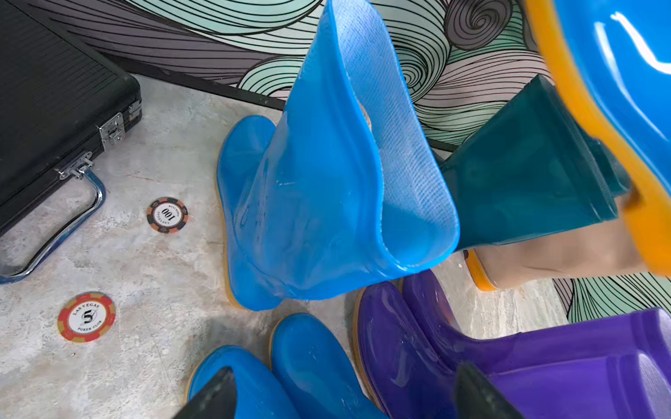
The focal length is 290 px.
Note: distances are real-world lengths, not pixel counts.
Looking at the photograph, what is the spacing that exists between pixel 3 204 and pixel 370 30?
310 millimetres

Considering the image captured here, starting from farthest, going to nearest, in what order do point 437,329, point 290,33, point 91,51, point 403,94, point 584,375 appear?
point 290,33 → point 437,329 → point 91,51 → point 584,375 → point 403,94

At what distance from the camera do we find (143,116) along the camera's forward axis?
37.2 cm

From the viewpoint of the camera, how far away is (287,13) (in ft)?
1.289

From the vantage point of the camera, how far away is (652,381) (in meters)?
0.181

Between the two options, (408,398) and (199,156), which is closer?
(408,398)

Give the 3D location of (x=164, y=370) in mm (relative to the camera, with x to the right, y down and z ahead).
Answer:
(-162, 144, 287)

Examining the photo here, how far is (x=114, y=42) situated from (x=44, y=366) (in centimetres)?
35.9

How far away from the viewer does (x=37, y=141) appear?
0.844 feet

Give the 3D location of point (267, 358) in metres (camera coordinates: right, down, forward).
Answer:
(-0.075, 0.156, 0.332)

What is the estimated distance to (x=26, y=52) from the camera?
280 mm

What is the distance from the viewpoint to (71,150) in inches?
11.01

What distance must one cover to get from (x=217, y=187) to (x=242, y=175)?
0.051 m

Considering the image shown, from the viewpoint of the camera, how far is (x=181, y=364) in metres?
0.295

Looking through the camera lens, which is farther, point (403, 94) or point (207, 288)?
point (207, 288)

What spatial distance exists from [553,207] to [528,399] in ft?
0.599

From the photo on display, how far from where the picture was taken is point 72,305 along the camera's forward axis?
27.3cm

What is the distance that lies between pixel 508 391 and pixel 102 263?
0.390m

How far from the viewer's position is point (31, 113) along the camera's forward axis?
26.4cm

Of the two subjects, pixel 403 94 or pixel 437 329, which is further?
pixel 437 329

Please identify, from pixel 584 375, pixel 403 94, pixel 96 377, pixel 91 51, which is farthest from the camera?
pixel 91 51

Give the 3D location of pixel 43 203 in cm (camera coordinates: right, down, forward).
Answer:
(-28.1, -0.6, 29.3)

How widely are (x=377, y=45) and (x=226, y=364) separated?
27.5 centimetres
